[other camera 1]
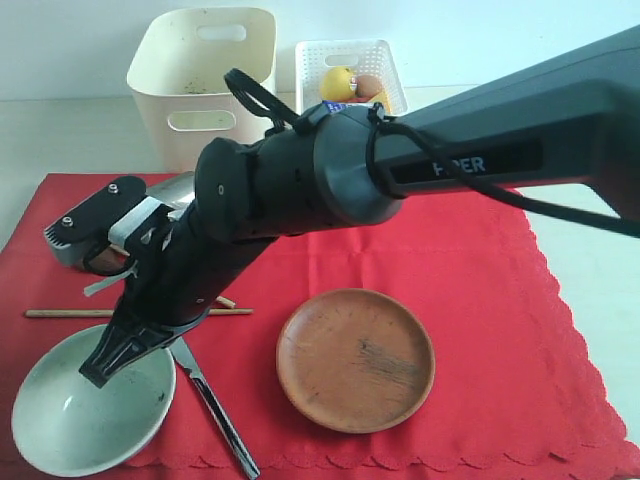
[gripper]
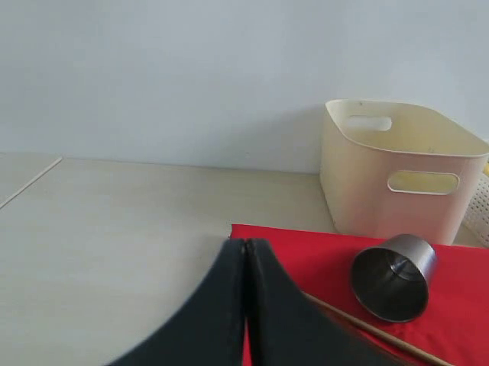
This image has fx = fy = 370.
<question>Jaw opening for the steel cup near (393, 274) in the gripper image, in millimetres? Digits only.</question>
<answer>76</answer>
